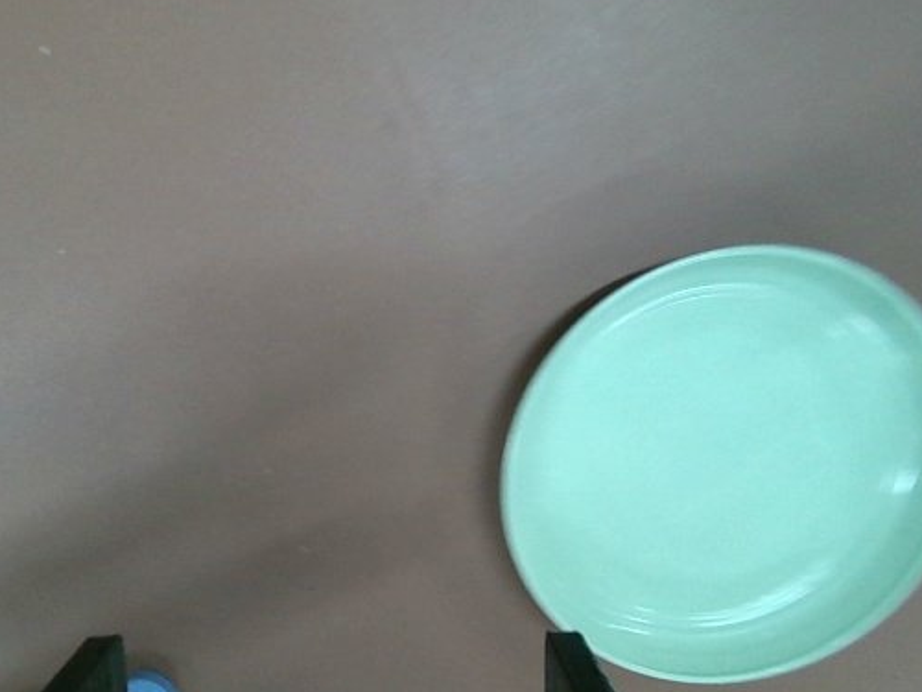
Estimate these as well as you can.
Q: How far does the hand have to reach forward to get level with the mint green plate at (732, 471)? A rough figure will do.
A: 165 mm
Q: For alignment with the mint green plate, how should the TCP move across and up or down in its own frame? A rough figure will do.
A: right 175 mm, up 1 mm
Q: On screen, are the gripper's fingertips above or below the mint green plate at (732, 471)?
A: below
